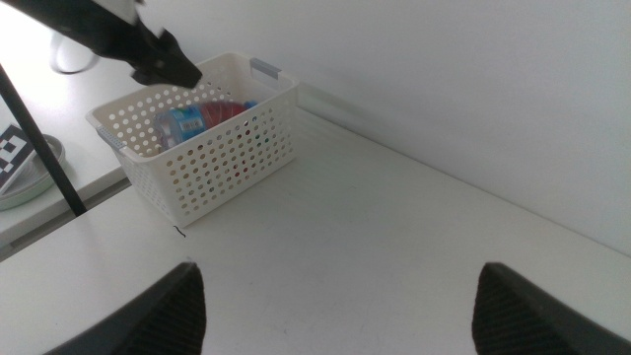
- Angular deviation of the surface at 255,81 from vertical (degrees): 5°
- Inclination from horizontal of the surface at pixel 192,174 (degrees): 84°
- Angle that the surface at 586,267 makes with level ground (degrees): 0°
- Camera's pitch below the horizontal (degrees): 40°
